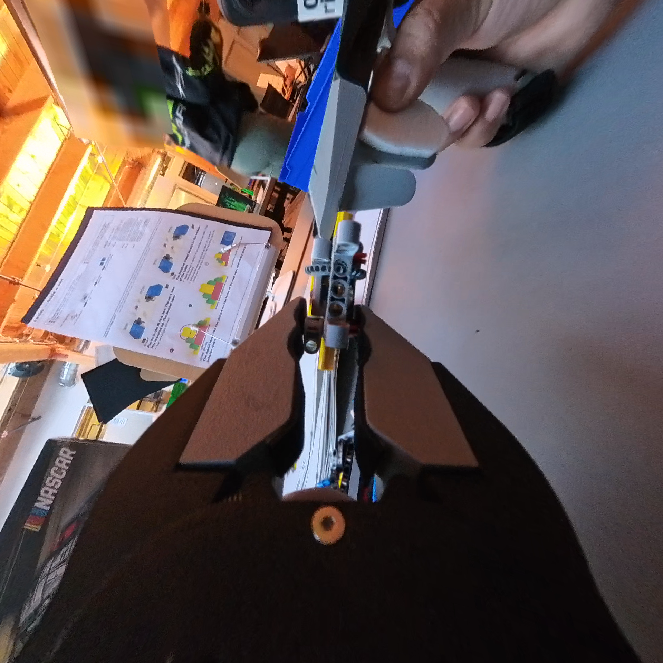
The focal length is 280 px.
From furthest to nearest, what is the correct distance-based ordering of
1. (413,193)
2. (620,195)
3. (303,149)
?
(303,149) > (413,193) > (620,195)

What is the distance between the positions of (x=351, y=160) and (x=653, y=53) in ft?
0.49

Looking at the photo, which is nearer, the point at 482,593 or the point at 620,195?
the point at 482,593

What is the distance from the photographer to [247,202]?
1.96m

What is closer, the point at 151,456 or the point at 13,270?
the point at 151,456

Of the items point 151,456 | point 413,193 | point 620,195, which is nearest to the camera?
point 151,456

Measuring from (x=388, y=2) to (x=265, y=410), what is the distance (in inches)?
6.78

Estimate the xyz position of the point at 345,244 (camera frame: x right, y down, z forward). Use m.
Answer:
(0.005, -0.031, 0.098)

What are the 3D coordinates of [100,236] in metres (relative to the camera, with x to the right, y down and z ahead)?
(-0.490, -0.201, 0.590)

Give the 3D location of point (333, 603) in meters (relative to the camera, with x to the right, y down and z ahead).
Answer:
(0.000, 0.041, 0.041)

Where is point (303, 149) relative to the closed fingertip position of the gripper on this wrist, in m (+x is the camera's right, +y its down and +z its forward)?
(-0.041, -0.254, 0.259)

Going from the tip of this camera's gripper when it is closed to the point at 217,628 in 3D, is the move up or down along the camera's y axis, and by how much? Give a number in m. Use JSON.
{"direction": "down", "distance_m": 0.057}

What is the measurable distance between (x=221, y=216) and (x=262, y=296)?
0.655 ft

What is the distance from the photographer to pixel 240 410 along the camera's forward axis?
0.08 metres

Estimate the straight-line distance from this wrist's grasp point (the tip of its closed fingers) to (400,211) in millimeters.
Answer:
186

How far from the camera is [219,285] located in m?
0.51

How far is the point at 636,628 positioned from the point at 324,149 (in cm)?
20.3

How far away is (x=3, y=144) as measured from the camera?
3.28 meters

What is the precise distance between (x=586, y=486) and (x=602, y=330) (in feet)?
0.20

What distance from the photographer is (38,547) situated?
343 millimetres

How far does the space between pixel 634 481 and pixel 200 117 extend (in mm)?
1029

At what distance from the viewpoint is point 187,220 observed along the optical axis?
55.6cm

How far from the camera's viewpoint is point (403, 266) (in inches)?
9.88

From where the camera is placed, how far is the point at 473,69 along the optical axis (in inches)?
5.93

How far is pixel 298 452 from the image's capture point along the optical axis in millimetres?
78

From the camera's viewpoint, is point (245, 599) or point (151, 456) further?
point (151, 456)

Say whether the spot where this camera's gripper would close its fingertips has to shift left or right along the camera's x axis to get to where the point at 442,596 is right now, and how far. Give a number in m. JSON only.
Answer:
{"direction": "right", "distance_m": 0.017}
